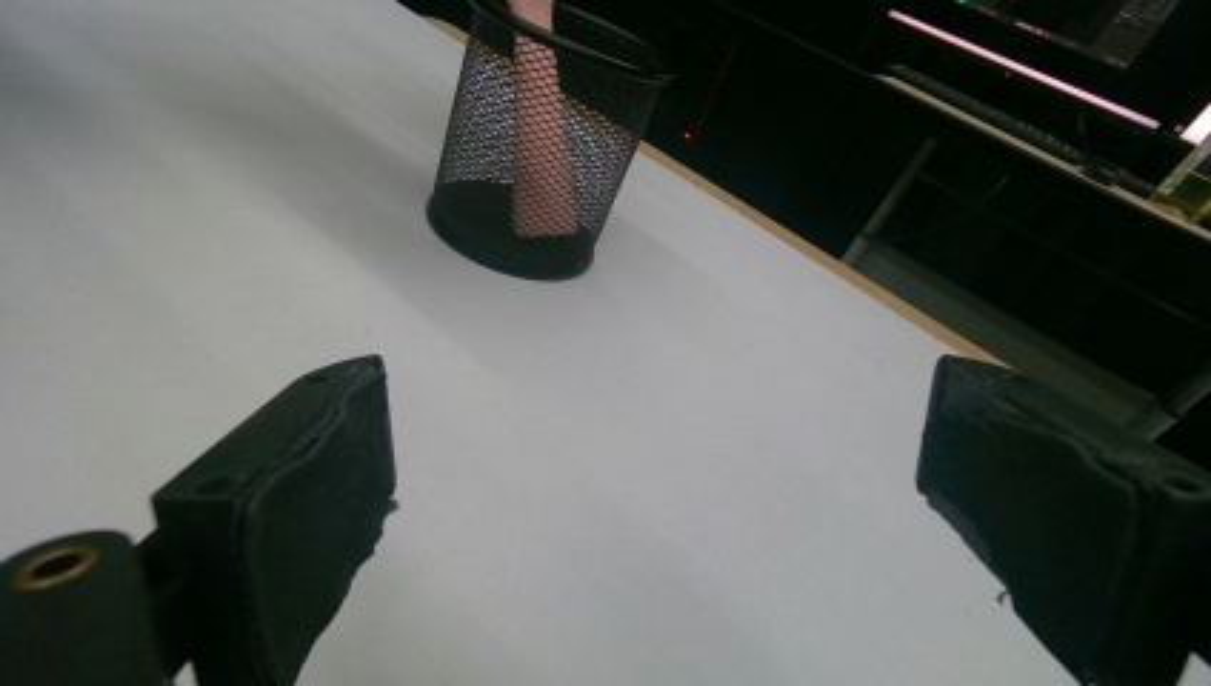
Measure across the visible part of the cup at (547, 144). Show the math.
Real size ~ 7.5 cm
Opposite edges: (456, 106), (625, 177)
Size in the image = sqrt((625 - 456)**2 + (177 - 106)**2) = 183 px
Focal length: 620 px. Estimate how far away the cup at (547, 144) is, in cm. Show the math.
Depth = focal length * real size / size in the image = 620 * 7.5 / 183 = 25.4 cm
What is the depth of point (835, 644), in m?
0.177
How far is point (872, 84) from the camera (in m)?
1.029
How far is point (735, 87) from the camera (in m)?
1.725
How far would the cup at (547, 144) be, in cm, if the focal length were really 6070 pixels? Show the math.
Depth = focal length * real size / size in the image = 6070 * 7.5 / 183 = 248.8 cm
